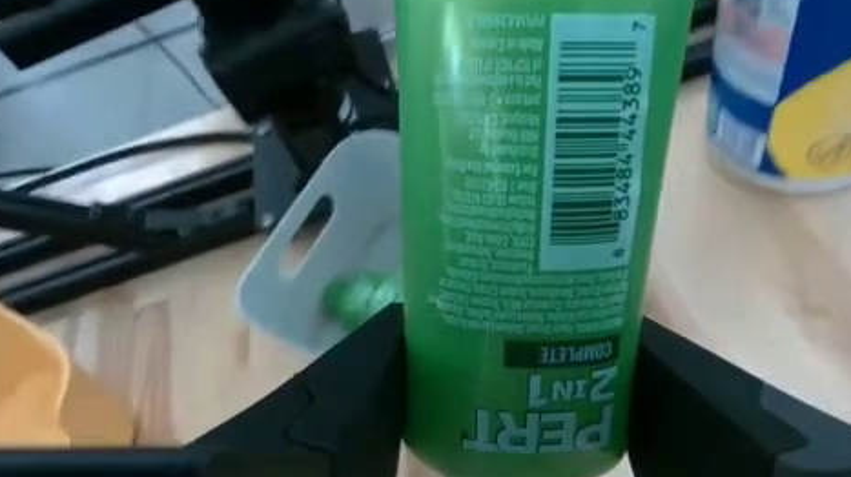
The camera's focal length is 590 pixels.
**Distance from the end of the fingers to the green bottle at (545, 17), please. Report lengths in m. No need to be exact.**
0.06

